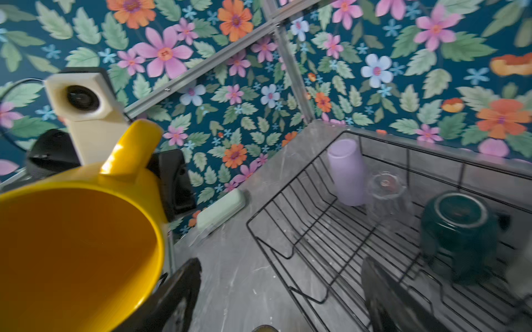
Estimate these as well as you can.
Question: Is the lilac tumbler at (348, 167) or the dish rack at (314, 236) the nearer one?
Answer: the lilac tumbler

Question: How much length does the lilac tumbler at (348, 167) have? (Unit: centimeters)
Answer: 14.5 centimeters

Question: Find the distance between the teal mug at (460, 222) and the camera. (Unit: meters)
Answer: 0.221 meters

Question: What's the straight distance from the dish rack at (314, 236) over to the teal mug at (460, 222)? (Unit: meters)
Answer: 0.276 meters

